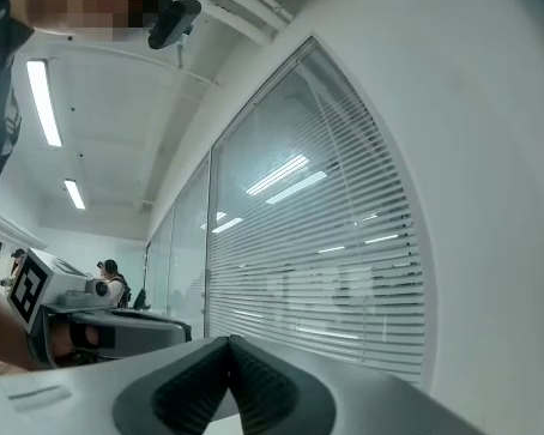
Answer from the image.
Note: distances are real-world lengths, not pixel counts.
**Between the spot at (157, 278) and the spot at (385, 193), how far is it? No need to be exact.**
The spot at (157, 278) lies at a distance from the spot at (385, 193) of about 10 feet.

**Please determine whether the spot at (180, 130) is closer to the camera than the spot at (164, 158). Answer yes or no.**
Yes

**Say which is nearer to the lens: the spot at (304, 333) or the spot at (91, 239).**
Between the spot at (304, 333) and the spot at (91, 239), the one more in the foreground is the spot at (304, 333).

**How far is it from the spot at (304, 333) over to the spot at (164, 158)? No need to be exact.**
The straight-line distance between the spot at (304, 333) and the spot at (164, 158) is 12 feet.

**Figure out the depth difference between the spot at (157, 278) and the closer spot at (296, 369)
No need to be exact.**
Measured from the camera, the spot at (157, 278) sits behind the spot at (296, 369) by 8 feet.

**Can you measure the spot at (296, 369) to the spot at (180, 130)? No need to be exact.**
The straight-line distance between the spot at (296, 369) and the spot at (180, 130) is 11 feet.

